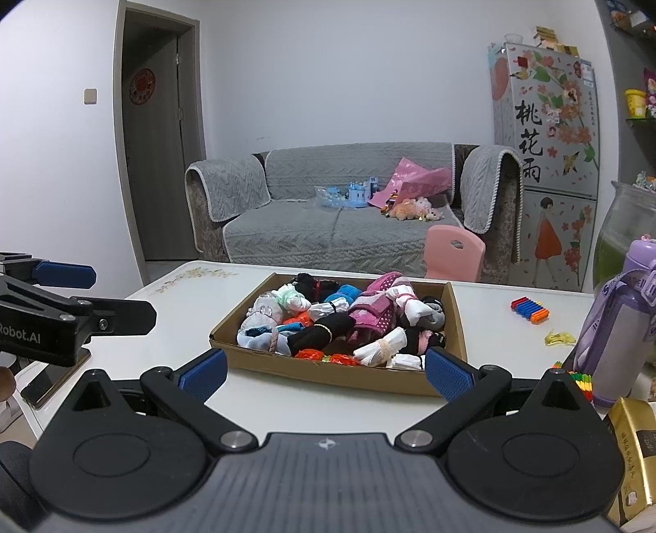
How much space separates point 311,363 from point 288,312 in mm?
139

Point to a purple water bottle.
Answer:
[619,328]

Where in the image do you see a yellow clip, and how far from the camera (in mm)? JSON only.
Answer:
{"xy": [560, 337], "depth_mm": 368}

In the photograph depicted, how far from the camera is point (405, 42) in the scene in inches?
54.68

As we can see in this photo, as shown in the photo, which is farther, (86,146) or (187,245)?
(187,245)

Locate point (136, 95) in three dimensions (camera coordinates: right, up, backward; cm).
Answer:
(-156.0, 151.4, -180.0)

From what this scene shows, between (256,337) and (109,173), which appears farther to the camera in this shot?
(109,173)

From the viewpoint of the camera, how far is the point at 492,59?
1.175 metres

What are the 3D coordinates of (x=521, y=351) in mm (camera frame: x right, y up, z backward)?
(285, -104, -371)

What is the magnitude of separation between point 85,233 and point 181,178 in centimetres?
104.2

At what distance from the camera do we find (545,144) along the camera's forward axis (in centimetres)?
99.8

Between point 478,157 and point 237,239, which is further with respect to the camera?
point 237,239

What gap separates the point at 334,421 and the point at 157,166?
96.55 inches

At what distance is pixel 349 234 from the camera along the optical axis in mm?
1290

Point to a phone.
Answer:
(53, 381)

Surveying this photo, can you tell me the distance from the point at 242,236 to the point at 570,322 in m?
1.361

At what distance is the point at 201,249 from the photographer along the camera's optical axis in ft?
5.301

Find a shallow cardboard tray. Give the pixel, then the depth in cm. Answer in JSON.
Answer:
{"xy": [328, 371], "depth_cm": 33.5}

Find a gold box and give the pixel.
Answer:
[634,459]

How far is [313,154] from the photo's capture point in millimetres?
1761

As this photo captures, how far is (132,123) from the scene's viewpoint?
1.908 meters

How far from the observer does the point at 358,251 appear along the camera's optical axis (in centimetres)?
127.3
